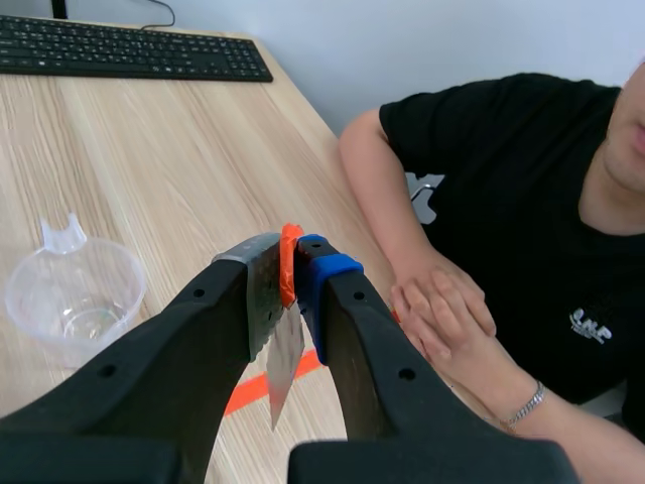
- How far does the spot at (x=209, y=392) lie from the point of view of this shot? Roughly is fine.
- From where the picture was taken, the spot at (x=209, y=392) is about 9 cm away.
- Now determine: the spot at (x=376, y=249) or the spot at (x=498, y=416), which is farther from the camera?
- Ranking the spot at (x=376, y=249) and the spot at (x=498, y=416) by depth, the farther comes out as the spot at (x=376, y=249).
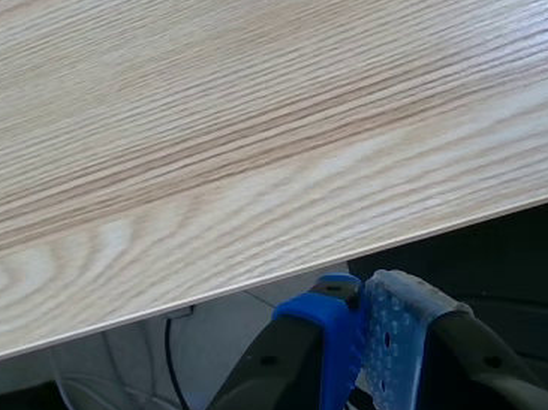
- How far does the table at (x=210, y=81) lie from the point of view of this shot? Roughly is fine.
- From where the picture was taken, the table at (x=210, y=81) is about 21 cm away.
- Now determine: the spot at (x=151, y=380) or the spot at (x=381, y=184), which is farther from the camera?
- Ranking the spot at (x=151, y=380) and the spot at (x=381, y=184) by depth, the farther comes out as the spot at (x=151, y=380).
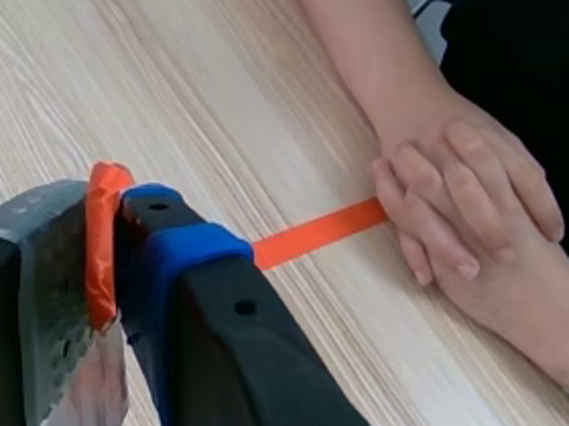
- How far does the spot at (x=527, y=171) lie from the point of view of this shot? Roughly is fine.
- From where the picture was taken, the spot at (x=527, y=171) is about 51 cm away.
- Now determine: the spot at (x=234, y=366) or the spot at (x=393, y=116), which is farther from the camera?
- Ranking the spot at (x=234, y=366) and the spot at (x=393, y=116) by depth, the farther comes out as the spot at (x=393, y=116).
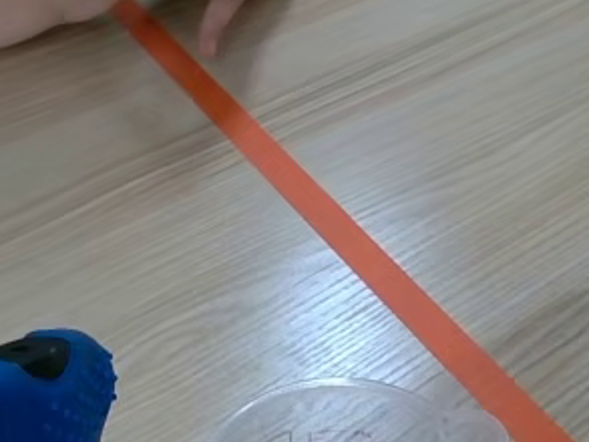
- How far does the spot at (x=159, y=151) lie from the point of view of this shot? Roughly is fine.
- From where the picture was taken, the spot at (x=159, y=151) is about 43 cm away.
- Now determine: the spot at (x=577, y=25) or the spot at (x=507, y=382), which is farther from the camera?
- Ranking the spot at (x=577, y=25) and the spot at (x=507, y=382) by depth, the farther comes out as the spot at (x=577, y=25).
